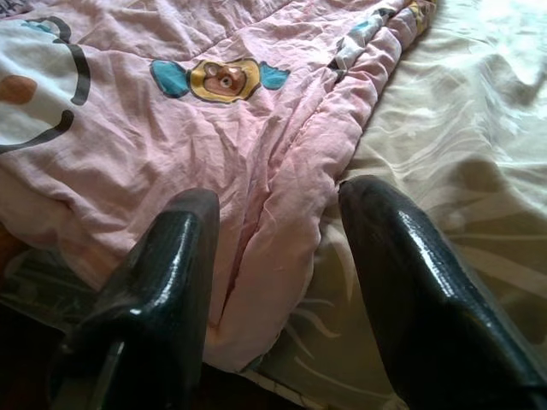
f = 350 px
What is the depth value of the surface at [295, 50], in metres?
It's roughly 0.370 metres from the lens.
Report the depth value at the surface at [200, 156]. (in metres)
0.274 metres, roughly.
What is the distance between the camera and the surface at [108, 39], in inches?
The surface at [108, 39] sits about 12.6 inches away.
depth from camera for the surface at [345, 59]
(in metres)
That's 0.343 metres.
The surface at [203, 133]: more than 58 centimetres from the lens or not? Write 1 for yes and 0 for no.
0
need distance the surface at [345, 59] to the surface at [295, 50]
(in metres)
Looks like 0.059 metres.
